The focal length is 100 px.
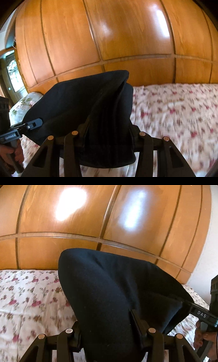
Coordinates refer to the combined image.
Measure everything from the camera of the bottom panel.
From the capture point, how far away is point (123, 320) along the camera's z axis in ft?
0.31

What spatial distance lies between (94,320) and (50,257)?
15.34 inches

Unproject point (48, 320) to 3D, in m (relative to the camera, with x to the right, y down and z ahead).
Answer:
(-0.144, 0.106, 0.176)

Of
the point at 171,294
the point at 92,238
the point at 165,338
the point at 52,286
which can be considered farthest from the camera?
the point at 92,238

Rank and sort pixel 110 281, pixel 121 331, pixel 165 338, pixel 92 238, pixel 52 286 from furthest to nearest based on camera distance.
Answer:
pixel 92 238 > pixel 52 286 > pixel 110 281 > pixel 121 331 > pixel 165 338

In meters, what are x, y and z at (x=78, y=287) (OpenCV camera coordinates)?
(-0.037, 0.016, 0.115)

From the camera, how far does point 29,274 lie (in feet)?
0.96

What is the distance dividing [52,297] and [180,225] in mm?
812

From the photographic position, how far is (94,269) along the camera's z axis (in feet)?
0.47

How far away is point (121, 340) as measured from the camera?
7.6 cm

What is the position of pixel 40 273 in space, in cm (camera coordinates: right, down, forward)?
(-27.2, -0.7, 31.7)

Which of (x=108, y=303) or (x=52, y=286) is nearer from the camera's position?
(x=108, y=303)

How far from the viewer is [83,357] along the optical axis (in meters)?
0.13

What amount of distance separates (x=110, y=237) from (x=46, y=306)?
1.192ft

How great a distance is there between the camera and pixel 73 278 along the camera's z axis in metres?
0.13

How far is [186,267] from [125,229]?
2.546 ft

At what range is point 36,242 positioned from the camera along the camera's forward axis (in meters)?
0.31

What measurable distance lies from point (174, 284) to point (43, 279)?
41.3 cm

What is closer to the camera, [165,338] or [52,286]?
[165,338]

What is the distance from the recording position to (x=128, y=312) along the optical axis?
0.10 metres

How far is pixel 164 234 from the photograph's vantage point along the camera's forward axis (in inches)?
19.24

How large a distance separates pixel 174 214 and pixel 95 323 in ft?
2.29
